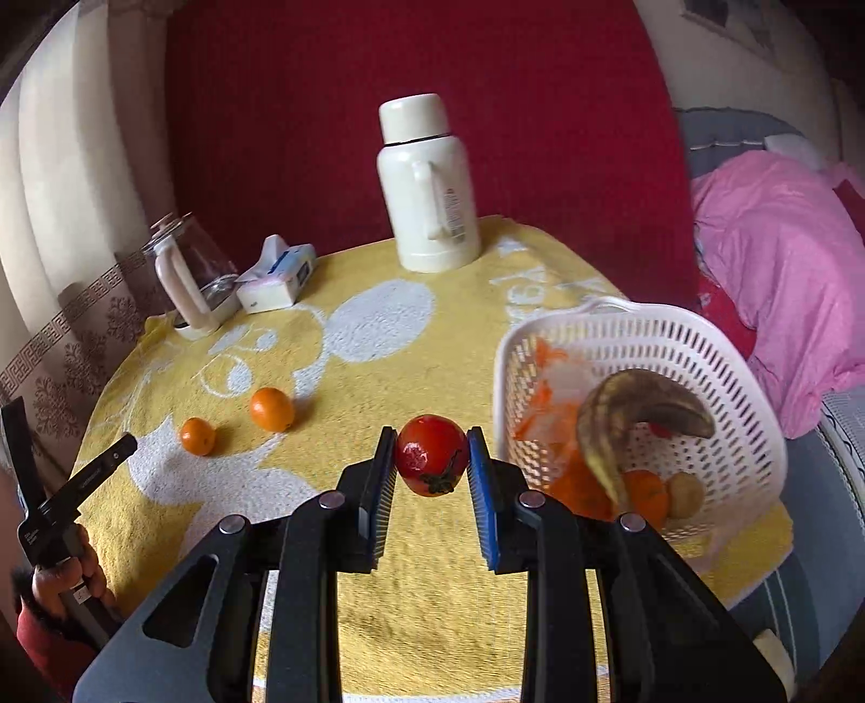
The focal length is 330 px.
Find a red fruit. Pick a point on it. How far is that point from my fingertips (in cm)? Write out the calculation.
Where the fingertips would meet: pixel (431, 446), depth ≈ 12.9 cm
Red fruit: pixel (431, 453), depth ≈ 10.6 cm
Ahead = object depth - fingertip depth = 10.6 - 12.9 = -2.3 cm
Right of the fingertips ≈ 0.0 cm
Down from the fingertips ≈ -0.4 cm
Straight-line distance = sqrt(ahead^2 + right^2 + down^2) = sqrt((-2.3)^2 + 0.0^2 + (-0.4)^2) = 2.3 cm
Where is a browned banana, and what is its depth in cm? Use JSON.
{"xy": [638, 411], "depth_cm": 14.4}
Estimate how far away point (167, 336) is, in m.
0.483
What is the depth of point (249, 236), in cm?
92.3
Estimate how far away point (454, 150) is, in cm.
36.2
